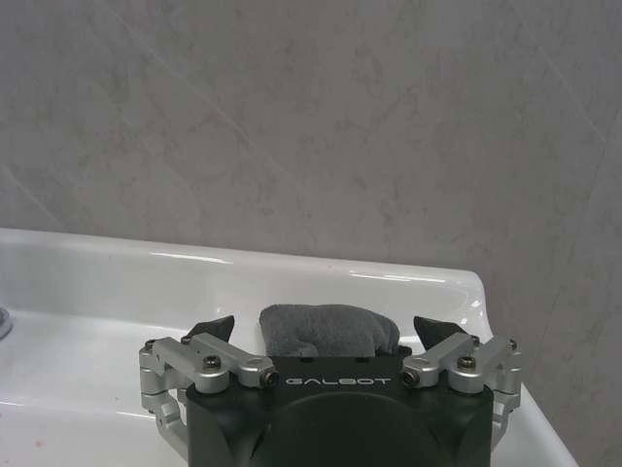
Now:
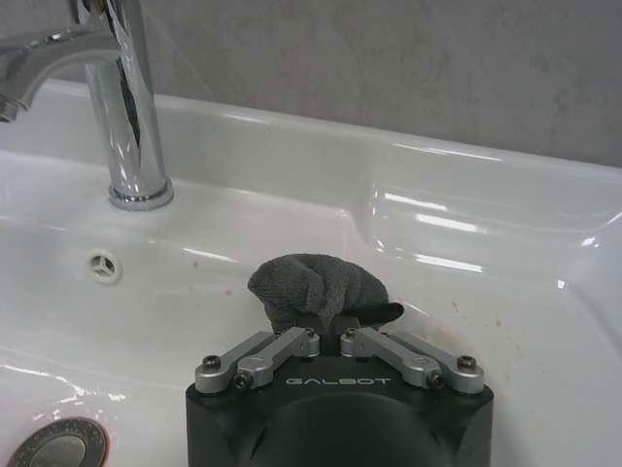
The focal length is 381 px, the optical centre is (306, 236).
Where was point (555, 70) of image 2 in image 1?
[371, 186]
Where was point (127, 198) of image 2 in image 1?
out of view
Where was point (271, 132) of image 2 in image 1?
[114, 259]
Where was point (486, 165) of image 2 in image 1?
[325, 276]
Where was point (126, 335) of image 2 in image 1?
out of view
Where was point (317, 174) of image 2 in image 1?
[164, 297]
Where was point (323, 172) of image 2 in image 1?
[169, 295]
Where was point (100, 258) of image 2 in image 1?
out of view
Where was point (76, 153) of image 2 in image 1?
out of view
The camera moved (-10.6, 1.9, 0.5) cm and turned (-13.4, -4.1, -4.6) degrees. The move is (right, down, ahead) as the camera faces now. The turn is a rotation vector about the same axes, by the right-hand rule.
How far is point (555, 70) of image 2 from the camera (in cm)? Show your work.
Same point in image 1: (371, 186)
Lens distortion: small
With the camera's turn undone = (371, 186) rotated by (13.4, 4.1, 4.6) degrees = (412, 96)
Parallax in x = 412 - 555 = -143 px
Pixels from centre = 412 - 306 = 106 px
Depth = (focal length * move right - pixels from centre * move ahead) / parallax = (381 * (-10.6) - 106 * 0.5) / (-143) = (-4038.6 - 53) / (-143) = -4091.6 / (-143) = 28.6 cm
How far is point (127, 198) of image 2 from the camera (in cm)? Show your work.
Same point in image 1: out of view, so can't triangulate
Depth: about 29.7 cm
